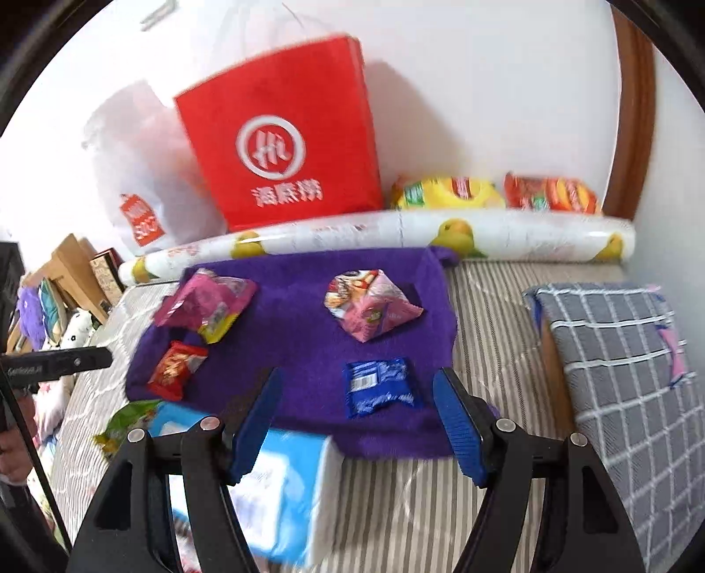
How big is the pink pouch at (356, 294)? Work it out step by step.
Physical size ~ 7.3 cm
Opposite edges: (336, 275), (393, 329)
Size in the image = sqrt((393 - 336)**2 + (329 - 275)**2) = 79 px
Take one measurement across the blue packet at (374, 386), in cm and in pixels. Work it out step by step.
Physical size ~ 5.2 cm
Opposite edges: (346, 392), (409, 379)
Size in the image = sqrt((409 - 346)**2 + (392 - 379)**2) = 64 px
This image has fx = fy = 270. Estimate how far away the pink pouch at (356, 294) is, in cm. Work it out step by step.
Depth = focal length * physical size / size in the image = 270 * 7.3 / 79 = 24.9 cm
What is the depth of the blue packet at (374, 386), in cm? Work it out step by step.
Depth = focal length * physical size / size in the image = 270 * 5.2 / 64 = 21.9 cm
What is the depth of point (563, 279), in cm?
27.4
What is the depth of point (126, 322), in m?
0.344
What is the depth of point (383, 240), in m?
0.293
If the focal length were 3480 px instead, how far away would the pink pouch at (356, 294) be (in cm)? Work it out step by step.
Depth = focal length * physical size / size in the image = 3480 * 7.3 / 79 = 321.6 cm
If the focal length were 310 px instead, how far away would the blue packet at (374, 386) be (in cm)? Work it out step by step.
Depth = focal length * physical size / size in the image = 310 * 5.2 / 64 = 25.2 cm
